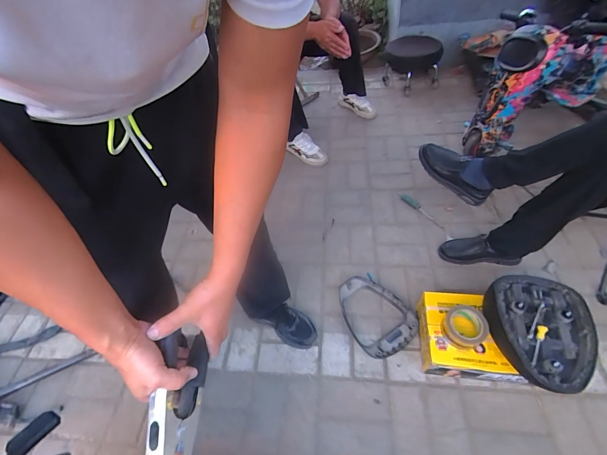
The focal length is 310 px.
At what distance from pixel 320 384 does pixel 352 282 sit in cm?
32.9

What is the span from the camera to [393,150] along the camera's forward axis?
1.493 m

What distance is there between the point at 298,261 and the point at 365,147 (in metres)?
0.710

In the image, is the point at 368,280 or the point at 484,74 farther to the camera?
the point at 484,74

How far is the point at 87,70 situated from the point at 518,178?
1.001 metres

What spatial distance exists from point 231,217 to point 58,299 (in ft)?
0.642

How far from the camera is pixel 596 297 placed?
96.6 cm

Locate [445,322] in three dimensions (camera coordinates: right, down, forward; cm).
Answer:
(37.4, 25.2, 81.2)

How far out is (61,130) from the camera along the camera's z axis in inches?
16.08

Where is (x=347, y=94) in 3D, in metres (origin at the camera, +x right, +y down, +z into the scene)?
(0.243, -0.730, 1.687)

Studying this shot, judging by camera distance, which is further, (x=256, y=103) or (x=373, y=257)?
(x=373, y=257)

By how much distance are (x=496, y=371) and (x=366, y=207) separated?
725mm

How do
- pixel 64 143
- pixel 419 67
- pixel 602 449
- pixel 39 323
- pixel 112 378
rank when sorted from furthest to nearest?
1. pixel 419 67
2. pixel 39 323
3. pixel 112 378
4. pixel 602 449
5. pixel 64 143

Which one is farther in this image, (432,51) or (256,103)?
(432,51)

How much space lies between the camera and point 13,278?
287 millimetres

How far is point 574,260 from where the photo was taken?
3.355ft

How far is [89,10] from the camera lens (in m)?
0.198

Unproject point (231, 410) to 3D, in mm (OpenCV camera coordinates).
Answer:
(-202, 511, 857)

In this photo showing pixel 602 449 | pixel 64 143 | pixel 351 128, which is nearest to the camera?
pixel 64 143

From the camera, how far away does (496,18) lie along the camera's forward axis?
1741 millimetres

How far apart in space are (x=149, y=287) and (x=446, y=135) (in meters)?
1.448

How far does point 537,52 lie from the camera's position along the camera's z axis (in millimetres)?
1076

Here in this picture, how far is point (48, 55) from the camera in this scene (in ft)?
0.678
